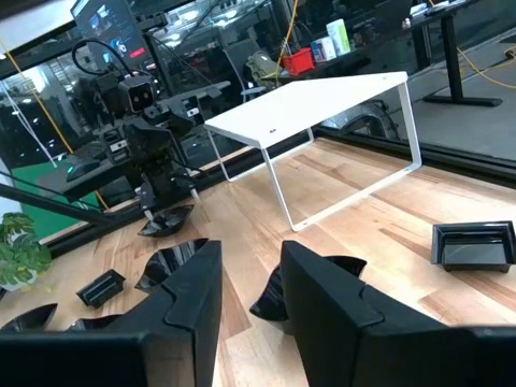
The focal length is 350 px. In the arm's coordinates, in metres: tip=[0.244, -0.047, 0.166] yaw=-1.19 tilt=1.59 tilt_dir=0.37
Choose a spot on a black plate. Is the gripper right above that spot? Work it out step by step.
Black plate: at (475, 246)
Where the gripper would land: below the image
Offset right in the image ~ 0.164 m
Offset up in the image ~ 0.180 m
Image right, in the arm's axes = (cos(yaw), sin(yaw)) = (cos(-1.19), sin(-1.19)) = (0.372, -0.928)
Image up, in the arm's axes = (-sin(yaw), cos(yaw)) = (0.928, 0.372)
Move = offset right * image right + offset up * image up = 0.164 * (0.372, -0.928) + 0.180 * (0.928, 0.372) = (0.228, -0.085) m
New position = tip + move = (0.244, -0.047) + (0.228, -0.085) = (0.472, -0.132) m
Length of the move = sqrt(0.228**2 + (-0.085)**2) = 0.243 m
Lined up (within 0.02 m)? 0.243 >= 0.02, so no
